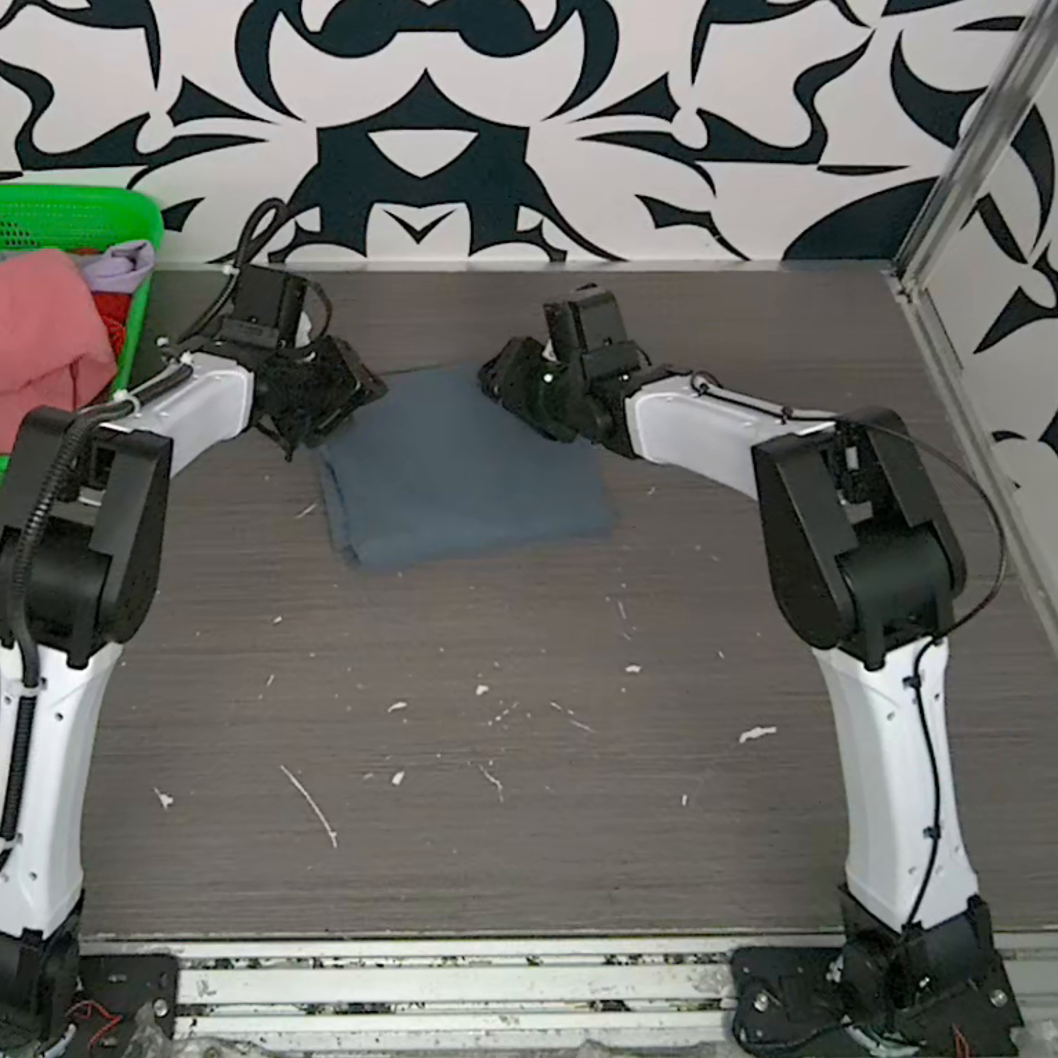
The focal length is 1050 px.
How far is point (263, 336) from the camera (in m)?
0.88
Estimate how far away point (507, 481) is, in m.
1.02
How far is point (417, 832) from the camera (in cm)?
83.7
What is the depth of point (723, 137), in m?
1.15
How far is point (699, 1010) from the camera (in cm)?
76.3
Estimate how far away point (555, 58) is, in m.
1.07
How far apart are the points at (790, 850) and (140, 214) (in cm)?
89.0
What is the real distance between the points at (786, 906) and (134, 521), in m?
0.59
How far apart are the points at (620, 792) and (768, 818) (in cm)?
11.7
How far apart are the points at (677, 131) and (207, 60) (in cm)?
51.1
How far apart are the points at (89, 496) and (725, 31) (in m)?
0.80
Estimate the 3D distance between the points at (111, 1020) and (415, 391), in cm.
58.8
